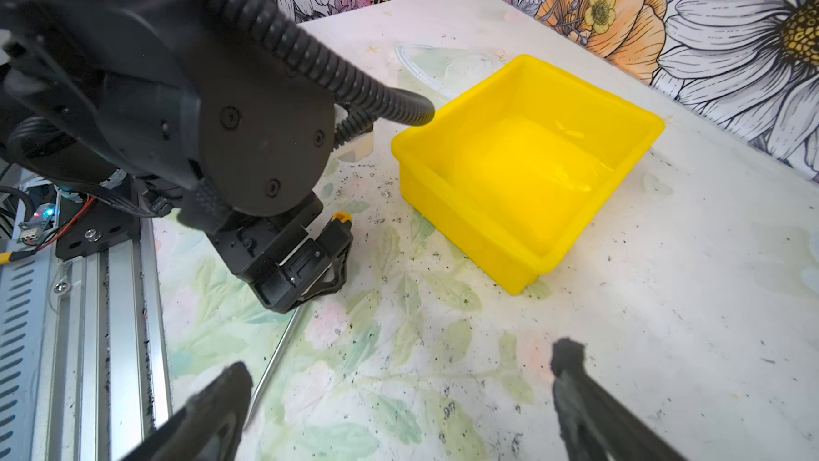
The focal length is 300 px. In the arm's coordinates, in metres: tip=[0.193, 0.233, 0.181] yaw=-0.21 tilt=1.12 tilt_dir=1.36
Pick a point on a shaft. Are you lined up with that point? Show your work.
Shaft: pixel (280, 350)
Spot straight below the gripper: (398, 420)
Offset right in the picture ≈ -0.100 m
Offset up in the picture ≈ 0.047 m
Picture right, in the arm's axes = (cos(yaw), sin(yaw)) = (cos(-0.21), sin(-0.21)) = (0.978, -0.208)
Picture up, in the arm's axes = (-sin(yaw), cos(yaw)) = (0.208, 0.978)
Move = offset right · picture right + offset up · picture up = -0.100 · (0.978, -0.208) + 0.047 · (0.208, 0.978) = (-0.088, 0.067) m
New position = tip + move = (0.193, 0.233) + (-0.088, 0.067) = (0.105, 0.300) m
Length of the move = √((-0.088)² + 0.067²) = 0.111 m
Lined up (within 0.02 m)? 0.111 ≥ 0.02, so no
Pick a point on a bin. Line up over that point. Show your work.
Bin: pixel (526, 165)
Spot straight below the gripper: (398, 420)
Offset right in the picture ≈ 0.160 m
Offset up in the picture ≈ 0.244 m
Picture right, in the arm's axes = (cos(yaw), sin(yaw)) = (cos(-0.21), sin(-0.21)) = (0.978, -0.208)
Picture up, in the arm's axes = (-sin(yaw), cos(yaw)) = (0.208, 0.978)
Move = offset right · picture right + offset up · picture up = 0.160 · (0.978, -0.208) + 0.244 · (0.208, 0.978) = (0.207, 0.205) m
New position = tip + move = (0.193, 0.233) + (0.207, 0.205) = (0.400, 0.438) m
Length of the move = √(0.207² + 0.205²) = 0.291 m
Lined up already (within 0.02 m)? 0.291 ≥ 0.02, so no
